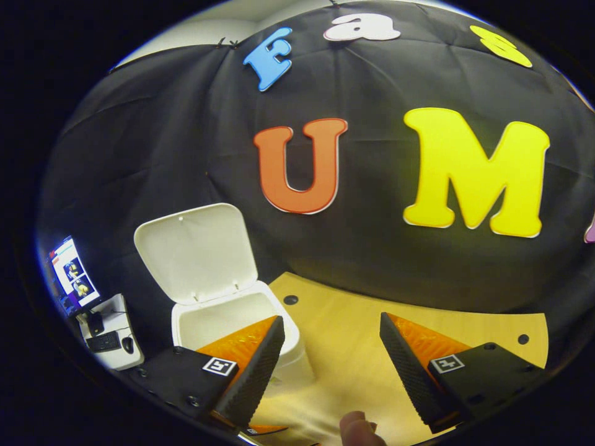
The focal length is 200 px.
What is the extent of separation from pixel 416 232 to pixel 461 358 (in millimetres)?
398

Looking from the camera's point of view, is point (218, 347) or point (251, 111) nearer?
point (218, 347)

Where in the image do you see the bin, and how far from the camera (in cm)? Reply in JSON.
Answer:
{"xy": [225, 323], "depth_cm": 34.2}

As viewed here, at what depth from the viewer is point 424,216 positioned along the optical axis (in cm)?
36.8

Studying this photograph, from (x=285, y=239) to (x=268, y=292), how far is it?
1.031 ft

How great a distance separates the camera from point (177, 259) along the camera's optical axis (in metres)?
0.288

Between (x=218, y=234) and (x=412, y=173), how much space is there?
0.403 meters

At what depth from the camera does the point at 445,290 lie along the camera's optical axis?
0.386 meters

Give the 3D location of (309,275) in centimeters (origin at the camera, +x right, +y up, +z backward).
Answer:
(3.7, -20.2, -65.6)

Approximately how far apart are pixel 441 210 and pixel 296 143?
417 millimetres

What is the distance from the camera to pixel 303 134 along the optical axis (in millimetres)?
495

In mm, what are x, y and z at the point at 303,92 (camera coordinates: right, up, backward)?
(-4, 422, -455)

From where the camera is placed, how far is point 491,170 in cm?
24.2

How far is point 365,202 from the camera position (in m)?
0.448

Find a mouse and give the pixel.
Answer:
(127, 344)

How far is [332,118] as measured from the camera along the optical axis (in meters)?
0.438

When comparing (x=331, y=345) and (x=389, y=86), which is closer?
(x=389, y=86)

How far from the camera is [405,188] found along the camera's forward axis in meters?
0.380

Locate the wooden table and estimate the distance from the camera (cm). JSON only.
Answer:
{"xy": [462, 328], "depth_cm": 34.5}

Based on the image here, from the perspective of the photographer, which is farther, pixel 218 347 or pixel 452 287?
pixel 452 287
